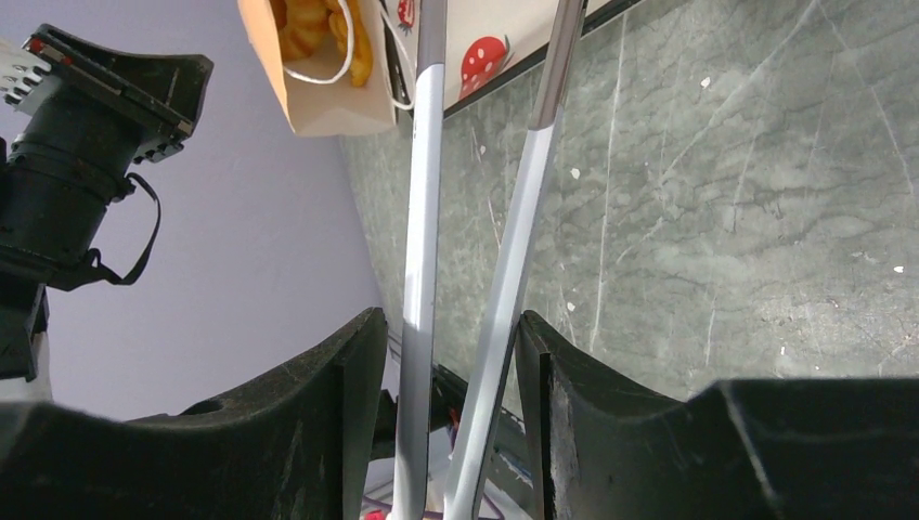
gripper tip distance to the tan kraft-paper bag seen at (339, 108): 413 mm
